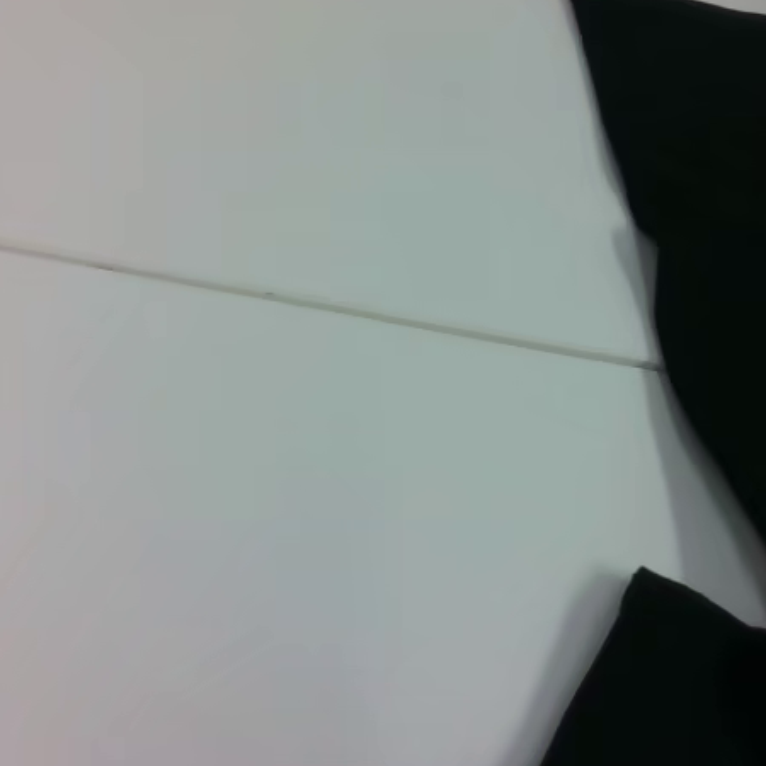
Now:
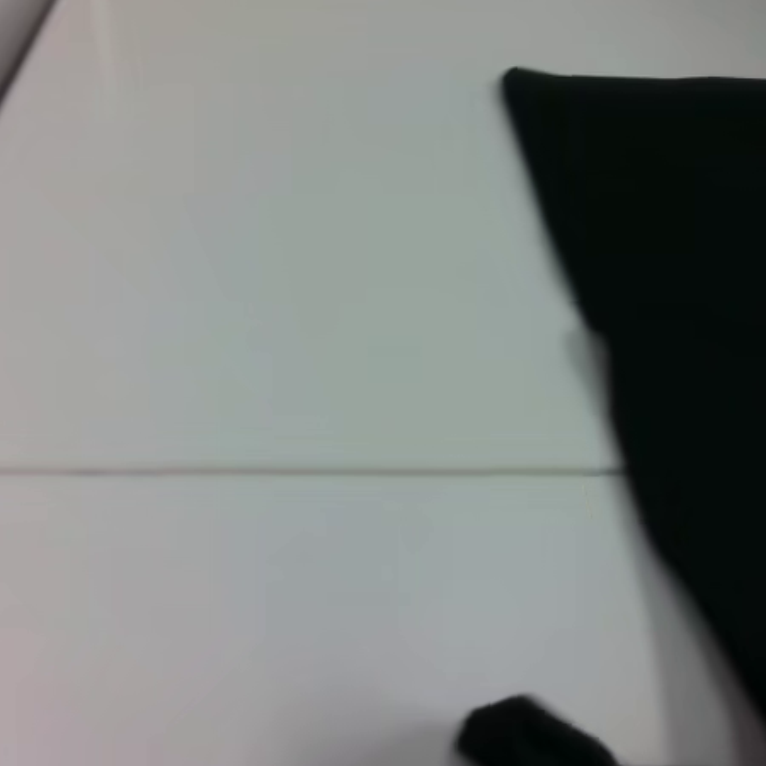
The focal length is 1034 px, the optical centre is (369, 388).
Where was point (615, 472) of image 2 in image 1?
[651, 367]
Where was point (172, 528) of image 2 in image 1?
[196, 339]
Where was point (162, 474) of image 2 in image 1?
[189, 286]
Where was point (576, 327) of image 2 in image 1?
[624, 226]
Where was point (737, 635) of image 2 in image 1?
[760, 534]
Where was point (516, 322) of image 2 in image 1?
[564, 210]
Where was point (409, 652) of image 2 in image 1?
[428, 497]
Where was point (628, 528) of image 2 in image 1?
[659, 420]
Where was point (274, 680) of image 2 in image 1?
[289, 498]
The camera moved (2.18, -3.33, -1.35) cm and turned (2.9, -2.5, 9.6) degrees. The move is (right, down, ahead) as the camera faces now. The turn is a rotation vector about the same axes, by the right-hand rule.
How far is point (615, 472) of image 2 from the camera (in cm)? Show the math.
In image 1: (651, 367)
Lens distortion: small
With the camera's turn undone = (651, 367) rotated by (-2.9, 2.5, -9.6) degrees = (696, 368)
Parallax in y = 368 - 472 = -104 px
Pixels from centre = 368 - 388 = -20 px
Depth = (focal length * move down - pixels from centre * move ahead) / parallax = (1034 * (-3.33) - (-20) * (-1.35)) / (-104) = (-3443.22 - 27) / (-104) = -3470.22 / (-104) = 33.4 cm
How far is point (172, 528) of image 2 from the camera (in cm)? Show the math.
In image 1: (196, 339)
Lens distortion: small
With the camera's turn undone = (196, 339) rotated by (-2.9, 2.5, -9.6) degrees = (241, 417)
Parallax in y = 417 - 528 = -111 px
Pixels from centre = 417 - 388 = 29 px
Depth = (focal length * move down - pixels from centre * move ahead) / parallax = (1034 * (-3.33) - 29 * (-1.35)) / (-111) = (-3443.22 - (-39.15)) / (-111) = -3404.07 / (-111) = 30.7 cm
